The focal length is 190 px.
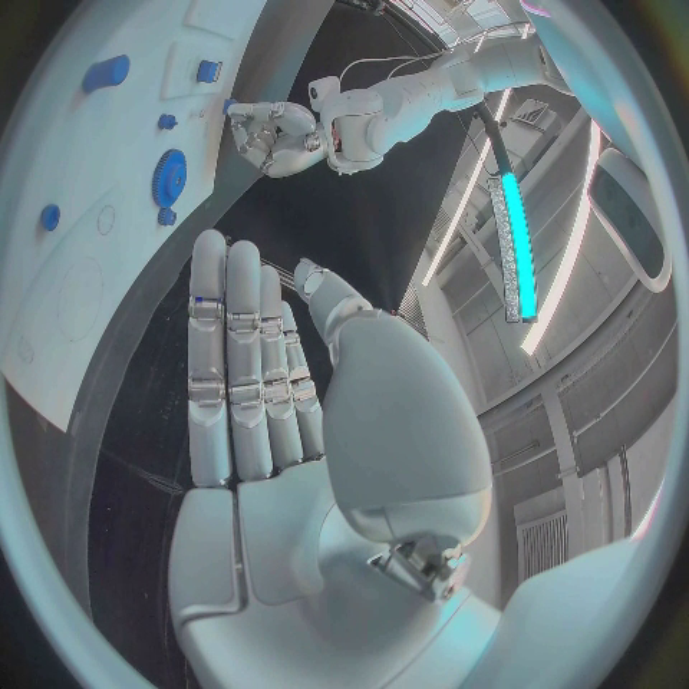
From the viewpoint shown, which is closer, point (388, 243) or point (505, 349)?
point (388, 243)

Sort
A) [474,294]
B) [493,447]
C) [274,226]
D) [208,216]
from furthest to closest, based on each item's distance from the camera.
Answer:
[474,294], [493,447], [274,226], [208,216]

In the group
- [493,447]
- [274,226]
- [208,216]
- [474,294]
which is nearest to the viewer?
[208,216]

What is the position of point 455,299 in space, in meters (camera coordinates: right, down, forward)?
(1.856, -0.564, 2.712)

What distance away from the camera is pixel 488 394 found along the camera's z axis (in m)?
2.08

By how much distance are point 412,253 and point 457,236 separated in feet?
7.15

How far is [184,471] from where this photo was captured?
1.697 feet

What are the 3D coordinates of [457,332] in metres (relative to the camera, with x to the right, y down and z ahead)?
(1.741, -0.134, 2.532)

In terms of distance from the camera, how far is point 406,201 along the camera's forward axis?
1092 mm

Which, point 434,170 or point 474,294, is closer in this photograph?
point 434,170

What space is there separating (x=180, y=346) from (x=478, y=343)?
10.433 feet

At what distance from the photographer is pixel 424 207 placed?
3.732 feet

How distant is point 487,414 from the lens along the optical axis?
1573 millimetres

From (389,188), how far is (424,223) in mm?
347

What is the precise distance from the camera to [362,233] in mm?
1130

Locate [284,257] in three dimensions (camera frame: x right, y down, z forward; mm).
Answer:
(-311, -401, 1059)

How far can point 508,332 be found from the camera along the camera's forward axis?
2.00m

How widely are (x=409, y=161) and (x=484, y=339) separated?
2284 mm

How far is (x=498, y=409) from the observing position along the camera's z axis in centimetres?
147.7

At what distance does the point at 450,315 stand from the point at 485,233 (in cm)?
129.5

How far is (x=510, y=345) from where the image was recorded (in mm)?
1957

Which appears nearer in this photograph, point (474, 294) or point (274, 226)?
point (274, 226)

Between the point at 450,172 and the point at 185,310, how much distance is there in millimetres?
1727
